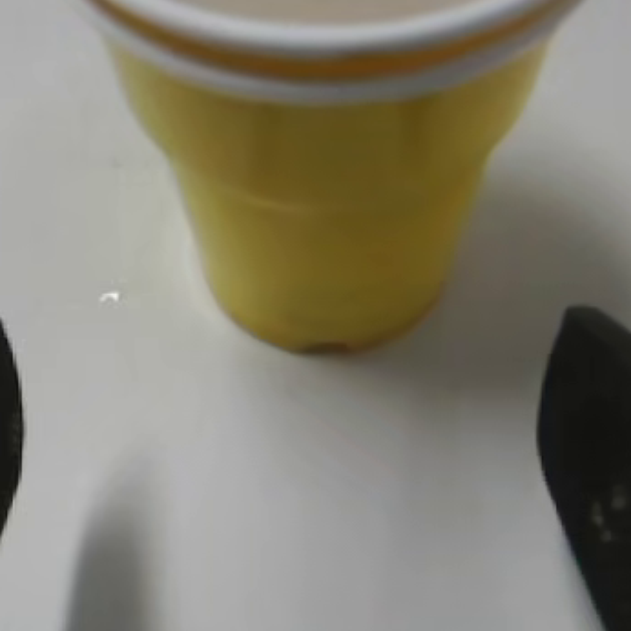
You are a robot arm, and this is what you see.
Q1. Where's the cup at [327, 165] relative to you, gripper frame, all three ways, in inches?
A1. Right by 0.2 inches, up by 1.4 inches, back by 0.3 inches.

